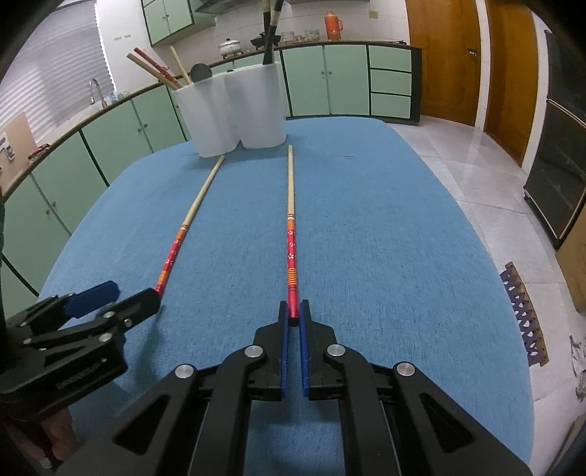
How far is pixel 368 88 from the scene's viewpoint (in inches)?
58.45

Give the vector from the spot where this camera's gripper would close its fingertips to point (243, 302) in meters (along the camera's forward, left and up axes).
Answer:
(0.009, 0.033, 0.003)

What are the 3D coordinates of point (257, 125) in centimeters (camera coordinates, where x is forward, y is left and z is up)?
(26.8, 4.7, 16.6)

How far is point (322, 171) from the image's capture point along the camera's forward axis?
23.0 centimetres

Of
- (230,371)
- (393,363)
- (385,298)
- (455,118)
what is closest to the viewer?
(230,371)

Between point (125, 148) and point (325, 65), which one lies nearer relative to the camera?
point (125, 148)

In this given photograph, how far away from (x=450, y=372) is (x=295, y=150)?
0.284 meters

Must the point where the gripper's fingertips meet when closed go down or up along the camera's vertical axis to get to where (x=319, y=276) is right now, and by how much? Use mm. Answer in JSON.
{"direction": "up", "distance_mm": 19}

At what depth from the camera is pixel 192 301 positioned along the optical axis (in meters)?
0.144

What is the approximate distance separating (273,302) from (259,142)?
24.1 cm

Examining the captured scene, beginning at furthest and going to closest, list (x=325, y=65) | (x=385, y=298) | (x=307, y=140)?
(x=325, y=65) > (x=307, y=140) > (x=385, y=298)

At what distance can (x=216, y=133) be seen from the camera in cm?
28.0

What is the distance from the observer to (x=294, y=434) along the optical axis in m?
0.082

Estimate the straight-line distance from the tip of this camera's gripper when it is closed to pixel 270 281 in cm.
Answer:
2.8

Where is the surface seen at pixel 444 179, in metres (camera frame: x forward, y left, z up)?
(1.028, -0.863, 0.402)

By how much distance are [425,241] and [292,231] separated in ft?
0.336

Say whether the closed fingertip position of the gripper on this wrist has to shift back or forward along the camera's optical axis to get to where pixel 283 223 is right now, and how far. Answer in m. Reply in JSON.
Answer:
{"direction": "forward", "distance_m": 0.053}

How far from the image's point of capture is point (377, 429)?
0.129ft

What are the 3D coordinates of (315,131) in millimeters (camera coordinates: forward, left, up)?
(317, -35, 184)

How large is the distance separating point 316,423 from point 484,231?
111.0 cm

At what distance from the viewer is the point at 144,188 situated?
29.3 cm

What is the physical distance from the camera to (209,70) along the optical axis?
203 mm

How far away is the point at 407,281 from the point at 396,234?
0.042 m

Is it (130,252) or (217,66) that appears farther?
(217,66)

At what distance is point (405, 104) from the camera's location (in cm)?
149.2

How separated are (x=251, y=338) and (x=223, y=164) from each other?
0.797 feet

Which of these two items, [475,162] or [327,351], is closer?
[327,351]
